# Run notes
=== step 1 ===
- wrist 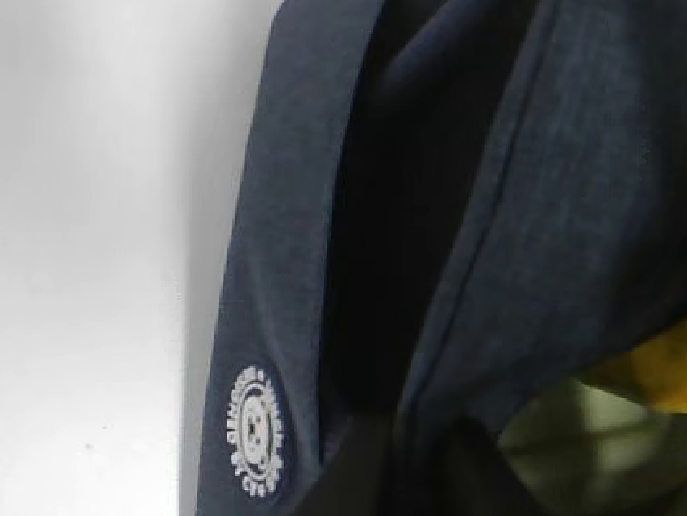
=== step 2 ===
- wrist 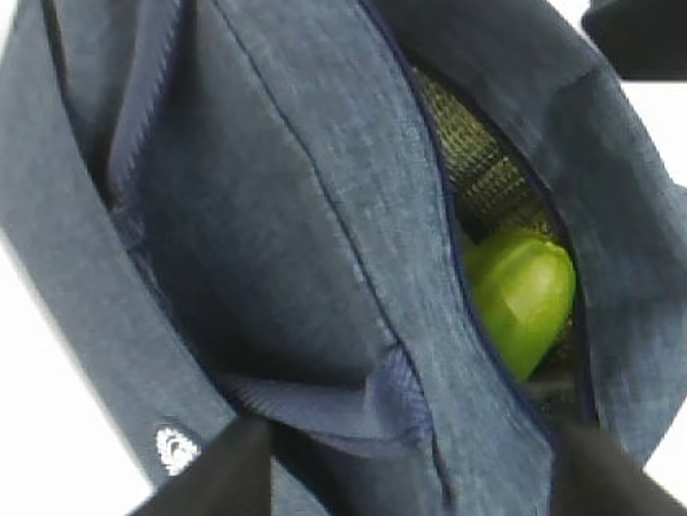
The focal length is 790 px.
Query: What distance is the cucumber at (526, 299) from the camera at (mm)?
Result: 212 millimetres.
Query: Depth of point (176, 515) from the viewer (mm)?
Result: 88 millimetres.
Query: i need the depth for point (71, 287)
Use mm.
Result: 243 millimetres.
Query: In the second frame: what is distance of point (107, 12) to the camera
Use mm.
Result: 186 millimetres.
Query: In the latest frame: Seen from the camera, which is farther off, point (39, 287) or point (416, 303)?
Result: Point (39, 287).
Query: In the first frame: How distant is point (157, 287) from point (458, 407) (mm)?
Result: 198 millimetres.
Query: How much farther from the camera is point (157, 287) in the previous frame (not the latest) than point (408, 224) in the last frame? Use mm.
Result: 130 millimetres.
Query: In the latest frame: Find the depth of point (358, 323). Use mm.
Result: 151 millimetres.
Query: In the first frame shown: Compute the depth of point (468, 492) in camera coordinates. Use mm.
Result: 95 millimetres.
